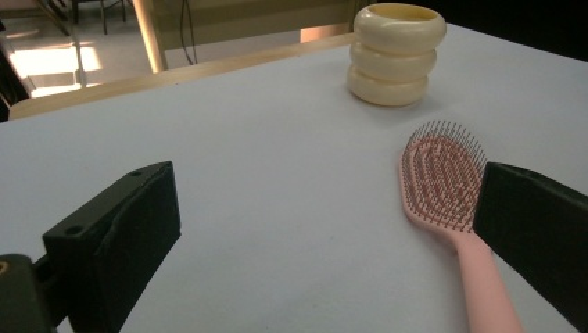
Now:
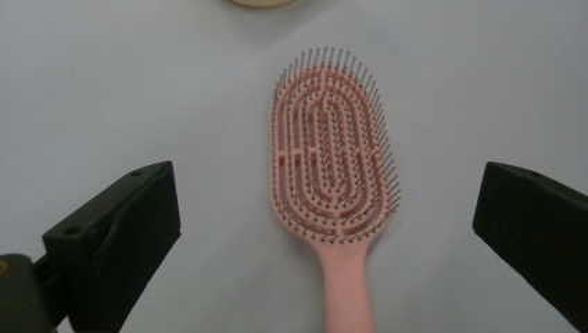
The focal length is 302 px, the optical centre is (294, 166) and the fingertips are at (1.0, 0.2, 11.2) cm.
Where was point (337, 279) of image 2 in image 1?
[468, 253]
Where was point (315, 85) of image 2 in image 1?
[433, 146]
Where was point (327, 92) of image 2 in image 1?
[443, 150]
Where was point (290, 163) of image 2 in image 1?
[418, 188]
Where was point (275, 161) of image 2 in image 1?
[406, 187]
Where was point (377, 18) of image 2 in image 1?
[473, 117]
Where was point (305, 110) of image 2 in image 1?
[427, 160]
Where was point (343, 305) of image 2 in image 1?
[477, 270]
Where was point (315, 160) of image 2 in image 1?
[437, 188]
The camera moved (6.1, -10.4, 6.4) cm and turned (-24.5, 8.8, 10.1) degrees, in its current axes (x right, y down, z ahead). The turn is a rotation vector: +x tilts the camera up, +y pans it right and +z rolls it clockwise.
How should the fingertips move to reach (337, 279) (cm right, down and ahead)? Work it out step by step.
In image 1: (468, 253)
Lens distortion: small
Without the rotation = (468, 253) rotated by (24.5, -8.8, -10.1) degrees = (410, 95)
Parallax in y = 95 − 279 = -184 px
Pixels from centre = 95 − 166 = -71 px
Depth = (focal length × move down − pixels from centre × move ahead) ÷ parallax = (302 × (-10.4) − (-71) × 6.4) ÷ (-184) = (-3140.8 − (-454.4)) ÷ (-184) = -2686.4 ÷ (-184) = 14.6 cm
Right of the camera = (x − centre x) × depth ÷ focal length = (337 − 294) × 14.6 ÷ 302 = 2.1 cm
Down from the camera = (y − centre y) × depth ÷ focal length = (279 − 166) × 14.6 ÷ 302 = 5.5 cm
From the fingertips = (right, down, depth) − fingertips = (2.1, 5.5, 14.6) − (1.0, 0.2, 11.2) = (1.1, 5.3, 3.4) cm
Between the fingers? no
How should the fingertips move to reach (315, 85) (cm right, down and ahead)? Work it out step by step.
In image 1: (433, 146)
Lens distortion: small
Without the rotation = (433, 146) rotated by (24.5, -8.8, -10.1) degrees = (377, -14)
Parallax in y = -14 − 85 = -99 px
Pixels from centre = -14 − 166 = -180 px
Depth = (focal length × move down − pixels from centre × move ahead) ÷ parallax = (302 × (-10.4) − (-180) × 6.4) ÷ (-99) = (-3140.8 − (-1152)) ÷ (-99) = -1988.8 ÷ (-99) = 20.1 cm
Right of the camera = (x − centre x) × depth ÷ focal length = (315 − 294) × 20.1 ÷ 302 = 1.4 cm
Down from the camera = (y − centre y) × depth ÷ focal length = (85 − 166) × 20.1 ÷ 302 = -5.4 cm
From the fingertips = (right, down, depth) − fingertips = (1.4, -5.4, 20.1) − (1.0, 0.2, 11.2) = (0.4, -5.6, 8.9) cm
Between the fingers? no
